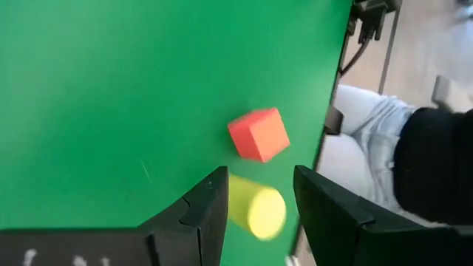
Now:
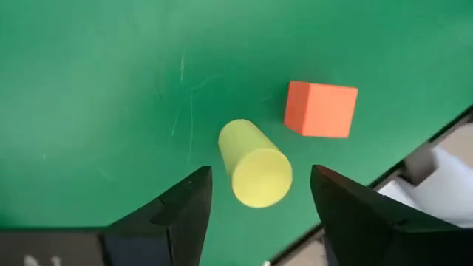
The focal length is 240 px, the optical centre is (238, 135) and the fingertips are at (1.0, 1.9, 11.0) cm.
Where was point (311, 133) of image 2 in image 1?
[267, 156]
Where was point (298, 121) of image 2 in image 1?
[253, 151]
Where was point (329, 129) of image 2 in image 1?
[277, 144]
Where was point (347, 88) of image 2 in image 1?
[269, 109]
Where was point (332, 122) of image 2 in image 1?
[276, 137]
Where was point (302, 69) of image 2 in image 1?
[230, 110]
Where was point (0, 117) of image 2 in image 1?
out of view
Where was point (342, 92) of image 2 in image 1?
[269, 114]
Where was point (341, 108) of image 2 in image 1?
[275, 125]
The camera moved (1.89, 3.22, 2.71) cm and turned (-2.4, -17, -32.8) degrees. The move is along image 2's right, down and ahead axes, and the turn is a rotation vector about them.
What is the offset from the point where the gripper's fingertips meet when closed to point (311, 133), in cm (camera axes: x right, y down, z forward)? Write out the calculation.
Same point in image 1: (267, 156)
Lens distortion: small
Without the rotation = (267, 156) rotated by (2.4, 17, 32.8) degrees = (325, 182)
Shift in y = 182 - 133 = 49 px
Pixels from centre = 182 - 135 = 47 px
Depth = (focal length · move down - pixels from centre · move ahead) / shift = (240 · 3.22 - 47 · 2.71) / 49 = (772.8 - 127.37) / 49 = 645.43 / 49 = 13.2 cm
Right of the camera = (x - centre x) · depth / focal length = (311 - 238) · 13.2 / 240 = 4.0 cm
Down from the camera = (y - centre y) · depth / focal length = (133 - 135) · 13.2 / 240 = -0.1 cm
Offset = (right, down, depth) - fingertips = (4.0, -0.1, 13.2) - (1.0, 1.9, 11.0) = (3.0, -2.0, 2.2) cm
Between the fingers? no
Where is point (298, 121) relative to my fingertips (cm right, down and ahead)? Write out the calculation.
Same point in image 1: (253, 151)
Lens distortion: small
Without the rotation = (253, 151) rotated by (2.4, 17, 32.8) degrees = (315, 169)
Shift in y = 169 - 121 = 48 px
Pixels from centre = 169 - 135 = 34 px
Depth = (focal length · move down - pixels from centre · move ahead) / shift = (240 · 3.22 - 34 · 2.71) / 48 = (772.8 - 92.14) / 48 = 680.66 / 48 = 14.2 cm
Right of the camera = (x - centre x) · depth / focal length = (298 - 238) · 14.2 / 240 = 3.5 cm
Down from the camera = (y - centre y) · depth / focal length = (121 - 135) · 14.2 / 240 = -0.8 cm
Offset = (right, down, depth) - fingertips = (3.5, -0.8, 14.2) - (1.0, 1.9, 11.0) = (2.5, -2.7, 3.2) cm
Between the fingers? no
